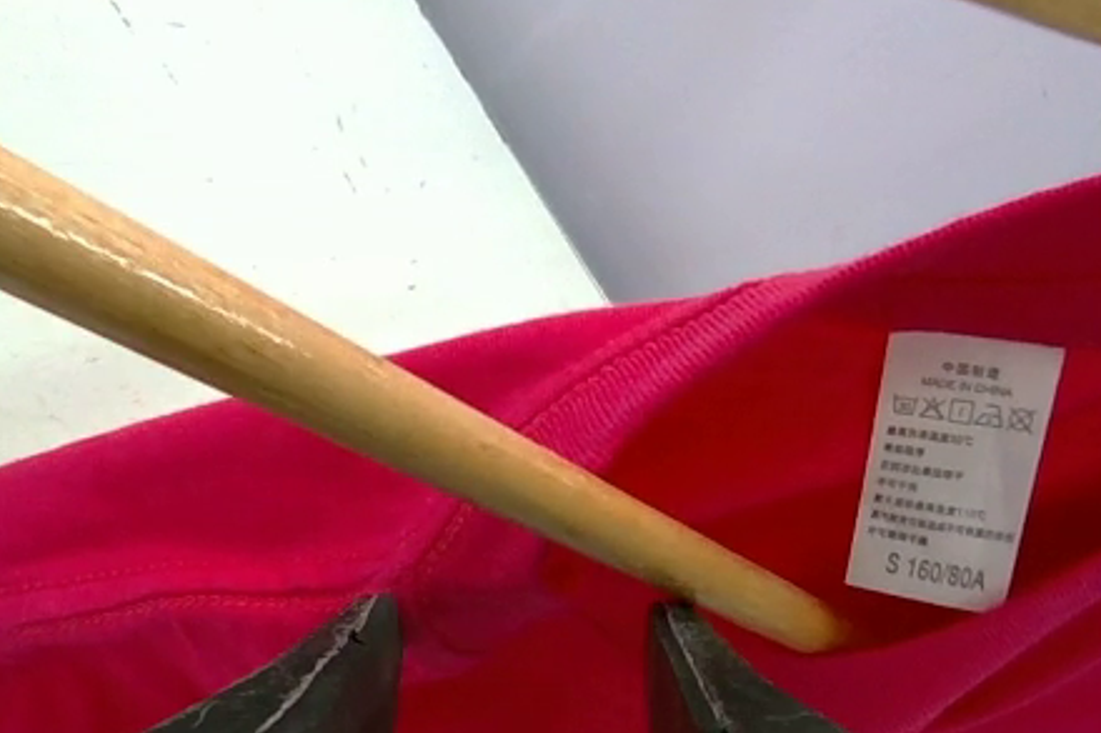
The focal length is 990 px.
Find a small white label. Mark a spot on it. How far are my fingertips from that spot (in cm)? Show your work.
Where the fingertips would meet: at (518, 617), depth ≈ 14.9 cm
Small white label: at (964, 404), depth ≈ 16.0 cm
Ahead = object depth - fingertip depth = 16.0 - 14.9 = 1.1 cm
Right of the fingertips ≈ 7.3 cm
Down from the fingertips ≈ -3.4 cm
Distance = sqrt(ahead^2 + right^2 + down^2) = sqrt(1.1^2 + 7.3^2 + (-3.4)^2) = 8.1 cm
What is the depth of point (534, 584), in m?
0.16
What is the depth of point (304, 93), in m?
0.54
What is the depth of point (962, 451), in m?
0.16
